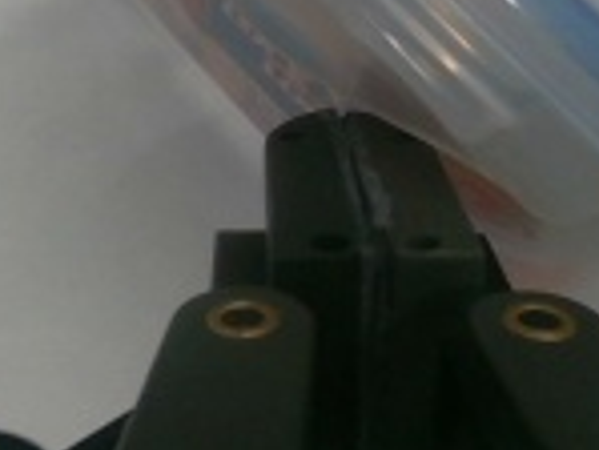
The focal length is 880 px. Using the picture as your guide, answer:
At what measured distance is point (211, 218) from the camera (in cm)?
13.5

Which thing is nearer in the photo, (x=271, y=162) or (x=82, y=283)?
(x=271, y=162)

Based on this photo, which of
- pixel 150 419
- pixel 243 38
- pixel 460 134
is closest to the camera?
pixel 150 419

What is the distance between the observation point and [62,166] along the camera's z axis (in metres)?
0.135

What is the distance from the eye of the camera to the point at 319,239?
8.8cm

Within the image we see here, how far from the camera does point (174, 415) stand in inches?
2.60

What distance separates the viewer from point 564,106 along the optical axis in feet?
0.278

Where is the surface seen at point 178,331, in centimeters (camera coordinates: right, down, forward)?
(-1.1, 0.9, 7.7)

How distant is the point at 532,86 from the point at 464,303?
0.022m

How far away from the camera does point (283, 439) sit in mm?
64

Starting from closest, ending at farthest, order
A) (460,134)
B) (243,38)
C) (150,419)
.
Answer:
(150,419), (460,134), (243,38)

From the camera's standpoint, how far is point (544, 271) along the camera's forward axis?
0.376 ft

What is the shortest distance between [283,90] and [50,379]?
2.06 inches

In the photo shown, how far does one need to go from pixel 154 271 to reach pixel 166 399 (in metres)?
0.064

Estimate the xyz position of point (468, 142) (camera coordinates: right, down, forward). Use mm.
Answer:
(19, -9, 96)

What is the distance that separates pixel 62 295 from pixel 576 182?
0.074 m

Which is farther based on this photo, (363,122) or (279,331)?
(363,122)

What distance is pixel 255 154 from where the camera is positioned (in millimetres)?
141

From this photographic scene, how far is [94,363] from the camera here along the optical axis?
12.3 cm

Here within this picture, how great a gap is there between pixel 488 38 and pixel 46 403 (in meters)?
0.076

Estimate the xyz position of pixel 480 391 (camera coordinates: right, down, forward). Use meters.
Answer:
(0.015, 0.014, 0.075)

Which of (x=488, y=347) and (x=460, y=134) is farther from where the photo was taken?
(x=460, y=134)
